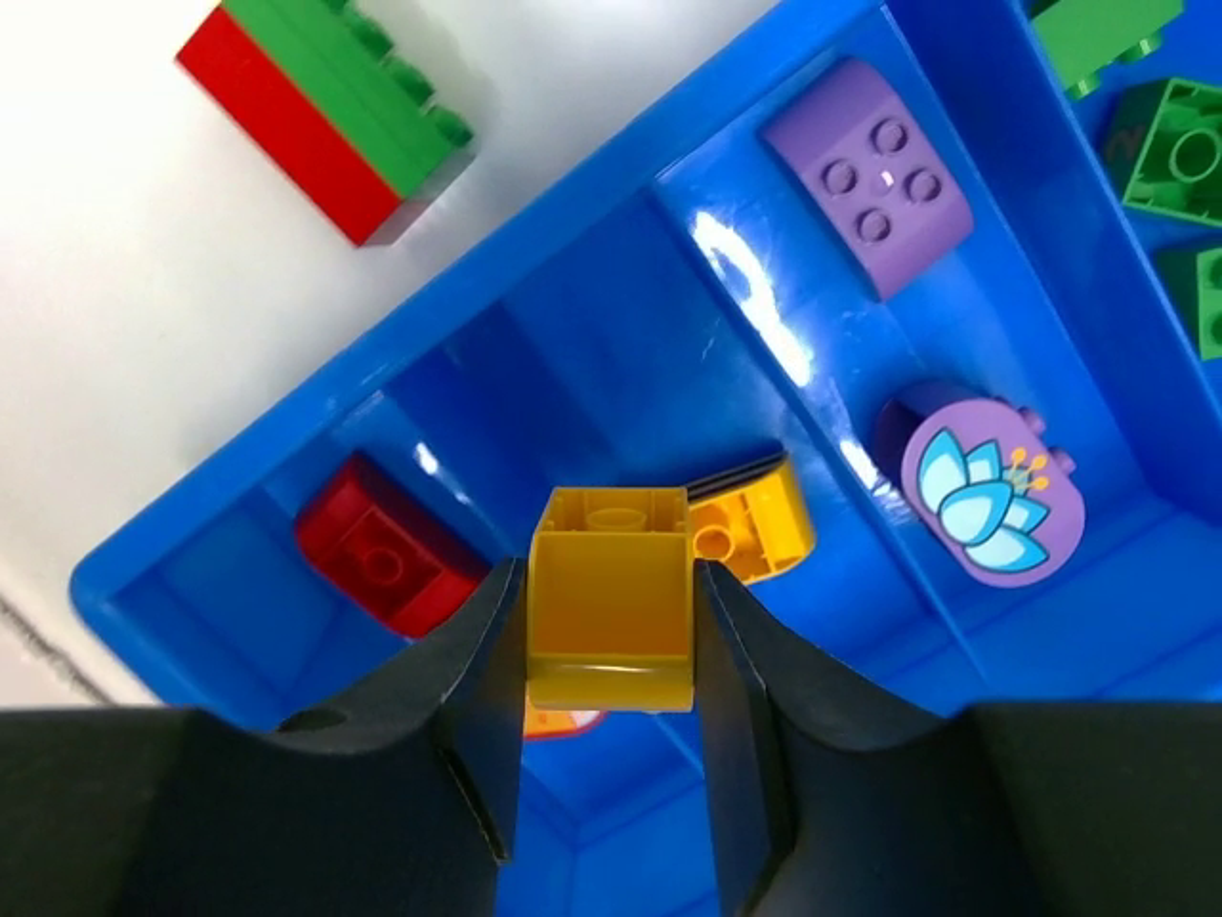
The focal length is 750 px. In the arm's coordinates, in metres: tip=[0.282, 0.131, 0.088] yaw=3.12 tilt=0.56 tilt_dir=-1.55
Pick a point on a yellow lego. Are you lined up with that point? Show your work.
Yellow lego: pixel (608, 577)
Where the gripper would land: (611, 577)
Offset right in the picture ≈ 0.000 m
Offset up in the picture ≈ 0.003 m
Picture right, in the arm's axes = (cos(yaw), sin(yaw)) = (cos(3.12), sin(3.12)) = (-1.000, 0.022)
Picture up, in the arm's axes = (-sin(yaw), cos(yaw)) = (-0.022, -1.000)
Move = offset right × picture right + offset up × picture up = 0.000 × (-1.000, 0.022) + 0.003 × (-0.022, -1.000) = (0.000, -0.003) m
Target = tip + move = (0.282, 0.131) + (0.000, -0.003) = (0.282, 0.128) m
Length of the move = √(0.000² + (-0.003)²) = 0.003 m
Lined up (within 0.02 m)? 0.003 < 0.02, so yes
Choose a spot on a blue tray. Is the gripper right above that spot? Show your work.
Blue tray: pixel (673, 319)
Where the gripper would land: (611, 577)
Offset right in the picture ≈ 0.016 m
Offset up in the picture ≈ 0.039 m
Picture right, in the arm's axes = (cos(yaw), sin(yaw)) = (cos(3.12), sin(3.12)) = (-1.000, 0.022)
Picture up, in the arm's axes = (-sin(yaw), cos(yaw)) = (-0.022, -1.000)
Move = offset right × picture right + offset up × picture up = 0.016 × (-1.000, 0.022) + 0.039 × (-0.022, -1.000) = (-0.017, -0.039) m
Target = tip + move = (0.282, 0.131) + (-0.017, -0.039) = (0.265, 0.092) m
Length of the move = √((-0.017)² + (-0.039)²) = 0.043 m
Lined up (within 0.02 m)? 0.043 ≥ 0.02, so no
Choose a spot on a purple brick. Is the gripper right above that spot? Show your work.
Purple brick: pixel (850, 138)
Where the gripper would land: (611, 577)
Offset right in the picture ≈ 0.061 m
Offset up in the picture ≈ 0.089 m
Picture right, in the arm's axes = (cos(yaw), sin(yaw)) = (cos(3.12), sin(3.12)) = (-1.000, 0.022)
Picture up, in the arm's axes = (-sin(yaw), cos(yaw)) = (-0.022, -1.000)
Move = offset right × picture right + offset up × picture up = 0.061 × (-1.000, 0.022) + 0.089 × (-0.022, -1.000) = (-0.063, -0.088) m
Target = tip + move = (0.282, 0.131) + (-0.063, -0.088) = (0.219, 0.043) m
Length of the move = √((-0.063)² + (-0.088)²) = 0.108 m
Lined up (within 0.02 m)? 0.108 ≥ 0.02, so no
